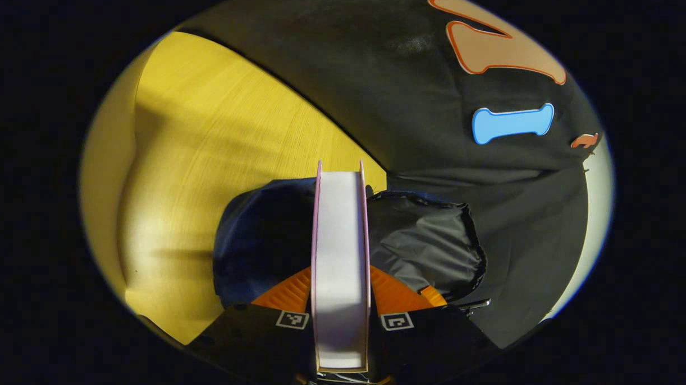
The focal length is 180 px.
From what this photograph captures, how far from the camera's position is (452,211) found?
246mm

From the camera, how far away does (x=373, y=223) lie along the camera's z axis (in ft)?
0.922

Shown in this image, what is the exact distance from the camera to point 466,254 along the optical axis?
8.84 inches

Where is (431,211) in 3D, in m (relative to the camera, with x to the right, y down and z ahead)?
(0.136, 0.033, 0.251)

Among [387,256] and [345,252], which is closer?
[345,252]

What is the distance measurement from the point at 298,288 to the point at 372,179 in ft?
1.813

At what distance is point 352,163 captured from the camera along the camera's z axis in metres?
0.521

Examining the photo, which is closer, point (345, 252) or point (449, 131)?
point (345, 252)

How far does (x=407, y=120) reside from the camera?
15.18 inches

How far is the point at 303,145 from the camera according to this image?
36.4 cm

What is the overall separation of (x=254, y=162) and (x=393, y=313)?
0.293m

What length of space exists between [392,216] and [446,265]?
12.9cm

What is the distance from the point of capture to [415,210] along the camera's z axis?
0.855 ft

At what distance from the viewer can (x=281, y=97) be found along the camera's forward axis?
0.309 m

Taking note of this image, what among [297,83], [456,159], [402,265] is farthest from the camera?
[456,159]

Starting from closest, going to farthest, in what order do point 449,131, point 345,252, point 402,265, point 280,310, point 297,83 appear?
point 280,310 < point 345,252 < point 402,265 < point 297,83 < point 449,131

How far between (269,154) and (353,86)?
0.729 feet

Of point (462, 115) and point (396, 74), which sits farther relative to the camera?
point (462, 115)

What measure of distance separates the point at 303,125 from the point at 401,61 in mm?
253

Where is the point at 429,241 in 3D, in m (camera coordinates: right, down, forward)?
(0.129, 0.083, 0.238)

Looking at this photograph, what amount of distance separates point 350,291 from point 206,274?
20.6cm

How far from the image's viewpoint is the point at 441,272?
0.219 meters

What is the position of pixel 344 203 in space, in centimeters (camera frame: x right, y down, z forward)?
(0.1, 0.8, 11.7)
